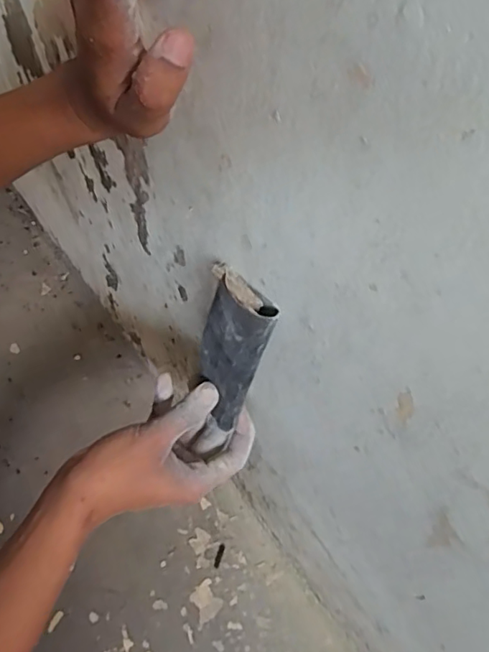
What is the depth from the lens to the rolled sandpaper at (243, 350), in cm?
38.5
